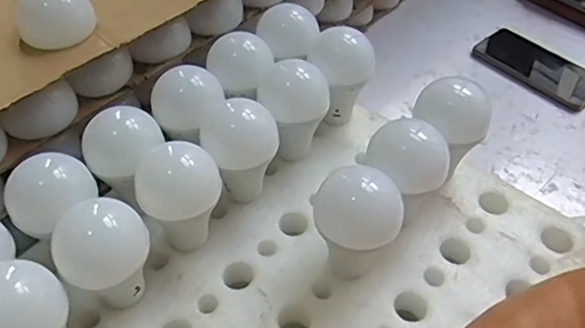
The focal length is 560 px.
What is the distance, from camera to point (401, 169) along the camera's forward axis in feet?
1.459

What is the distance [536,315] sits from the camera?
0.378 metres

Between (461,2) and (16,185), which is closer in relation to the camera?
(16,185)

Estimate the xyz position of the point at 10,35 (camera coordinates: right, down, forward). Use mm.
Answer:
(-249, -114, 486)

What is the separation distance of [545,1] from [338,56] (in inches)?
18.88

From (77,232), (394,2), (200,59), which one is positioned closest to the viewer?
(77,232)

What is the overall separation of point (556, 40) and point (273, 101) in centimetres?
49.9

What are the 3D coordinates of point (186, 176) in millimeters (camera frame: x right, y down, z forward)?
(-82, 10, 429)

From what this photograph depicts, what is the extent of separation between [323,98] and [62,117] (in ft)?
0.762

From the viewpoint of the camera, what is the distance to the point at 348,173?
425mm

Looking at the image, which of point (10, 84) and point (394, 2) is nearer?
point (10, 84)

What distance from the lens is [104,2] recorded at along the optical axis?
1.721ft

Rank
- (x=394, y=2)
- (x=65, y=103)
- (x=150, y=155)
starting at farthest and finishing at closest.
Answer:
1. (x=394, y=2)
2. (x=65, y=103)
3. (x=150, y=155)

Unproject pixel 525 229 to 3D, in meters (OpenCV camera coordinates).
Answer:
(0.206, 0.058, 0.500)

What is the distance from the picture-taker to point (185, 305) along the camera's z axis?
445 mm

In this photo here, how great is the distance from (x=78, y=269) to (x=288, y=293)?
6.47 inches

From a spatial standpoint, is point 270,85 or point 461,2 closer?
point 270,85

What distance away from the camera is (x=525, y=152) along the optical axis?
661 millimetres

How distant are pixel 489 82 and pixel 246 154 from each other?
43.2 centimetres

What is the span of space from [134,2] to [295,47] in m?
0.160

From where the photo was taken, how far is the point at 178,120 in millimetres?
483

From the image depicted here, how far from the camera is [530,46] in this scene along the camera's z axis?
792 millimetres

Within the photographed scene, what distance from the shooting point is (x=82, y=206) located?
40.4 centimetres
